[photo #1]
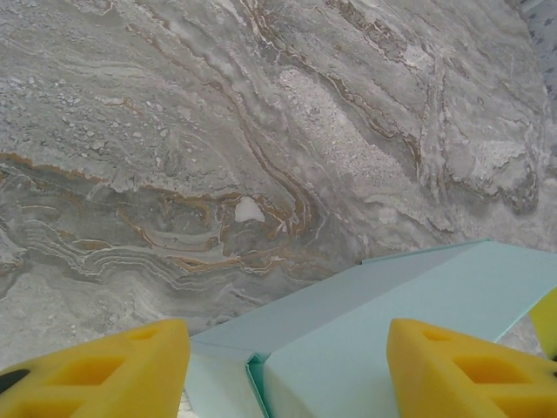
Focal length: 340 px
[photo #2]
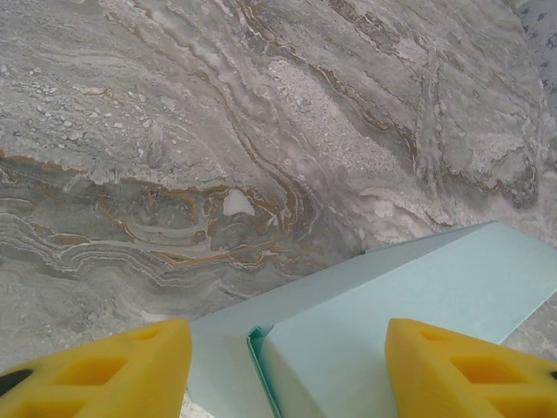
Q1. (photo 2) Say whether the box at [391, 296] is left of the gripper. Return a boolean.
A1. False

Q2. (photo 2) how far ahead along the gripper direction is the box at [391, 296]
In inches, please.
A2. ~1.0 in

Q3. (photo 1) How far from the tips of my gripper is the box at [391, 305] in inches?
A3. ~2.1 in

